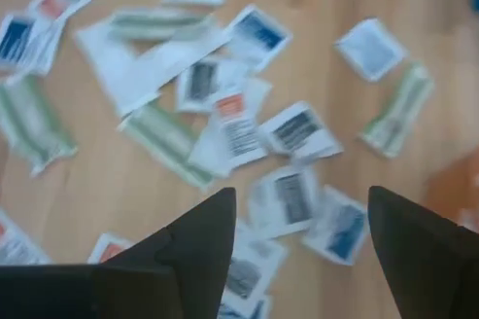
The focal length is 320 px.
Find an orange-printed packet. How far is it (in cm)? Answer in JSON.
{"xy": [113, 244], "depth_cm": 22.9}
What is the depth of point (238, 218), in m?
0.24
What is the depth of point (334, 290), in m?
0.23
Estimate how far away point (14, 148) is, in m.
0.24
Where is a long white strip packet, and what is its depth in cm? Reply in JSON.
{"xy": [389, 128], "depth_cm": 26.7}
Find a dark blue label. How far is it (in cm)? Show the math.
Location: (13, 45)
Edge pixels: (7, 60), (21, 20)
Size in pixels = sqrt((21 - 7)**2 + (60 - 20)**2) = 42 px
Actual size ~ 3.7 cm
Distance = focal length * actual size / size in pixels = 320 * 3.7 / 42 = 28.2 cm
